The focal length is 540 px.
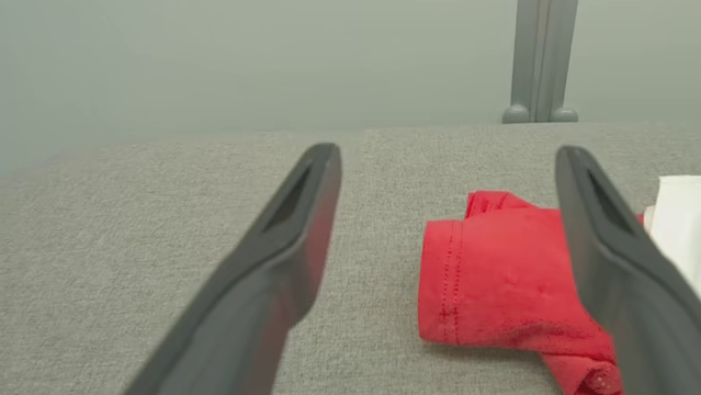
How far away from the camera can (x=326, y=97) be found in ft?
2.496

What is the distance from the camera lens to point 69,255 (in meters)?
0.347

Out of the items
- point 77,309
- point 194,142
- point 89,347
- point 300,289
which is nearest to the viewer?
point 300,289

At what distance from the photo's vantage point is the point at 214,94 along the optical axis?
0.770 m

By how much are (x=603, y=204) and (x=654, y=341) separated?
2.7 cm

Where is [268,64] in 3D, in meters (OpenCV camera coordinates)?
(-0.110, -0.184, 0.739)

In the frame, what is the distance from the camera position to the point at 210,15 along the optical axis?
27.80 inches

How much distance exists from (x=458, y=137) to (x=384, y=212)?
0.126 metres

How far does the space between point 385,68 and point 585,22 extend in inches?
10.97

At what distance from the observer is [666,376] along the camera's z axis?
0.061m

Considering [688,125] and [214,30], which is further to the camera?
[214,30]

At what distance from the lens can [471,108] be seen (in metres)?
0.755

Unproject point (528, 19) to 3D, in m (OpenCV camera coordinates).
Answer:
(0.239, -0.240, 0.674)

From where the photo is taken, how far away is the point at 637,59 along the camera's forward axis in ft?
2.239

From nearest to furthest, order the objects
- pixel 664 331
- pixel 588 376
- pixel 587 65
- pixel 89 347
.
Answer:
1. pixel 664 331
2. pixel 588 376
3. pixel 89 347
4. pixel 587 65

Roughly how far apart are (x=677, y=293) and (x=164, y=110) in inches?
31.30

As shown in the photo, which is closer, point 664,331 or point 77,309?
point 664,331

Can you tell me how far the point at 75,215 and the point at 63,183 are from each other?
55 mm

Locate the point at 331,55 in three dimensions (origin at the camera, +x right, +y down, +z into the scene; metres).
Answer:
(-0.024, -0.195, 0.725)

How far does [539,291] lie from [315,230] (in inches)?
6.68

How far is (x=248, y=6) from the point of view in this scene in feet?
2.281

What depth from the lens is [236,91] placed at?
76.6 cm

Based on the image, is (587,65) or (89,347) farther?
(587,65)
